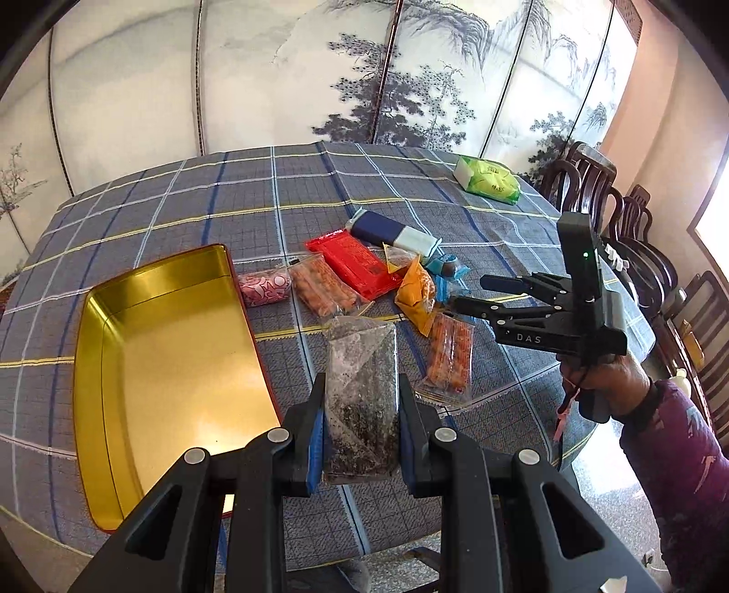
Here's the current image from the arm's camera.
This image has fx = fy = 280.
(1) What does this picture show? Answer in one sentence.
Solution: A black gripper holds a clear packet with dark contents over a cloth-covered table with an open gold container and several small wrapped packets, while a person's hand on the right holds another black gripper.
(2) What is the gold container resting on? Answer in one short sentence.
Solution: It is on a checked cloth that covers the table.
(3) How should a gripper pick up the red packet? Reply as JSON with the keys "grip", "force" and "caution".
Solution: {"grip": "pinch it across its narrower side, near the middle", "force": "gentle", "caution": "avoid tearing the wrapper, crushing the contents or catching the packets beside it"}
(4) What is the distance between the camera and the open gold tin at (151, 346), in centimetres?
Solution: 21.9
